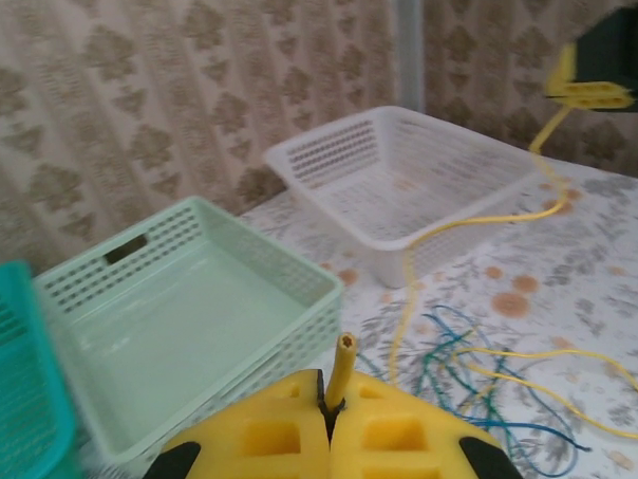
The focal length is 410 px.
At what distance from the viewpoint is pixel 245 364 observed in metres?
0.360

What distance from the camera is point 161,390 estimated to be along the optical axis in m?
0.451

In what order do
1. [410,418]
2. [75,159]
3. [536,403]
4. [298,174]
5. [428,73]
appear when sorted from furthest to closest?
[428,73] > [298,174] > [75,159] > [536,403] > [410,418]

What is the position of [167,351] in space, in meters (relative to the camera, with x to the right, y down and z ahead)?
(-0.183, 0.135, 0.496)

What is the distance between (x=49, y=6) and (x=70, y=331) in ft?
1.323

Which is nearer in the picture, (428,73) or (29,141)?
(29,141)

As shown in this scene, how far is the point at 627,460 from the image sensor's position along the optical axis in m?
0.321

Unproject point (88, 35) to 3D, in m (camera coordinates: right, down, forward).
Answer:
(-0.295, -0.260, 0.524)

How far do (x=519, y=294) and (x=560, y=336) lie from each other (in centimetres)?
6.7

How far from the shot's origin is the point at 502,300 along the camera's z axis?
18.60 inches

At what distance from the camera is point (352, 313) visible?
0.498 meters

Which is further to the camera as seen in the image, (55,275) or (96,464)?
(55,275)

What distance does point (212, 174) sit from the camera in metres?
0.705

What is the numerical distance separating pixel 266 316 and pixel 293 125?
405 mm

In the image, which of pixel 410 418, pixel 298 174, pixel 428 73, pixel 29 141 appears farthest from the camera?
pixel 428 73

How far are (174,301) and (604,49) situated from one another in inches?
21.17

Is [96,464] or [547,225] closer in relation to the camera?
[96,464]

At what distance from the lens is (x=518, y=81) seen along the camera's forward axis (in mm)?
739

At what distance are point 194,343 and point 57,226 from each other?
0.902ft

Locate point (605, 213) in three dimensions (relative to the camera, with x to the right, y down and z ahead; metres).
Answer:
(0.398, -0.037, 0.564)

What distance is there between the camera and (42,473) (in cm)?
28.7

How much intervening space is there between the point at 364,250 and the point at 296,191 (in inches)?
7.15

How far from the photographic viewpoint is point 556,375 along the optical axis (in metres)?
0.388
